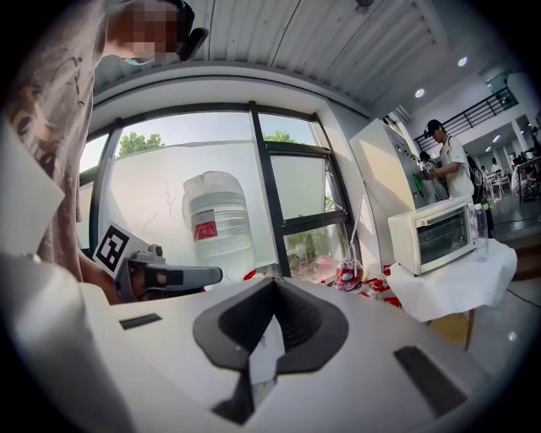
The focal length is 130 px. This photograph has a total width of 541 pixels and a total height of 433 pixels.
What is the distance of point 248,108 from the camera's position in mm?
1231

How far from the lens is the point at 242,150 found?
1172 millimetres

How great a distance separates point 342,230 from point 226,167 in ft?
4.855

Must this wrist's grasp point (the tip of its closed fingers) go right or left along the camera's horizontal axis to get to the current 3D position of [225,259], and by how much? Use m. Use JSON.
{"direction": "left", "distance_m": 0.156}

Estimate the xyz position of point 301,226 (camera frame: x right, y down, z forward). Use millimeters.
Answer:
(264, 94, 1138)

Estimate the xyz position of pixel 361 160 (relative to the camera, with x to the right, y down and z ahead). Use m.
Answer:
(0.905, -0.565, 1.088)

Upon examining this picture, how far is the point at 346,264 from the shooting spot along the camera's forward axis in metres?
1.030

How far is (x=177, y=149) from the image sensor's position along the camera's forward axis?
0.987 m

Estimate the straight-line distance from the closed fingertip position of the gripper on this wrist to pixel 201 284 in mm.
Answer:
107

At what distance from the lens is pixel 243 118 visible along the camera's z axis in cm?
125.7

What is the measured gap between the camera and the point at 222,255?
16.43 inches

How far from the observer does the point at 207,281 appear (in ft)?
0.510

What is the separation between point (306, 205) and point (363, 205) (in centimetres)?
59.9

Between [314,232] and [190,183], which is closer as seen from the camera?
[190,183]

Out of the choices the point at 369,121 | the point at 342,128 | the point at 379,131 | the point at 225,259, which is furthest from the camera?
the point at 369,121

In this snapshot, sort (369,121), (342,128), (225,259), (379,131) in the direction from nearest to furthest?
(225,259), (379,131), (342,128), (369,121)

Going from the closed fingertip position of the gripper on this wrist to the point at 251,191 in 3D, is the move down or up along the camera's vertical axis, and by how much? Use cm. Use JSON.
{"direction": "up", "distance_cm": 27.0}

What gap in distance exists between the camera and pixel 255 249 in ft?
3.420

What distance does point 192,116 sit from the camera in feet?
3.575

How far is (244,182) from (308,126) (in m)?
1.344

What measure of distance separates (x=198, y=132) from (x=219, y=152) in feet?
1.202

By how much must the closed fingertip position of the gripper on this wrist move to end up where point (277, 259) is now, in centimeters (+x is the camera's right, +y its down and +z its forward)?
(5.2, 30.2, 91.0)

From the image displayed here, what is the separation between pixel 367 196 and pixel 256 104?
1.649 metres

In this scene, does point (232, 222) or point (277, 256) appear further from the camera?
point (277, 256)

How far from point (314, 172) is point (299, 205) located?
0.455 meters

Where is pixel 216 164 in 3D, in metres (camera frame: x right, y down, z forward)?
(-0.505, -0.470, 1.073)

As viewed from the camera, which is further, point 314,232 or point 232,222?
point 314,232
